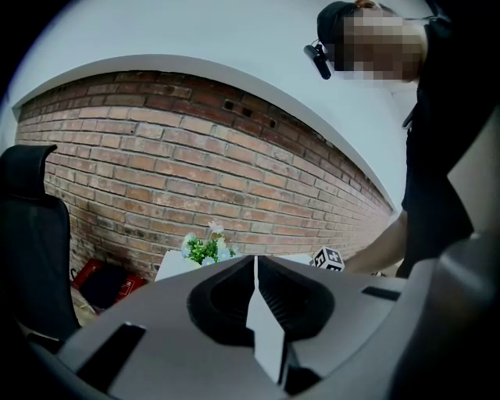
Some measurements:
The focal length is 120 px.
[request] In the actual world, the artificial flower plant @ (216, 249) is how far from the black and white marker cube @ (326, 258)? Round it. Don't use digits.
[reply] thirty-two centimetres
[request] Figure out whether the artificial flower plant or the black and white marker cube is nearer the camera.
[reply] the black and white marker cube
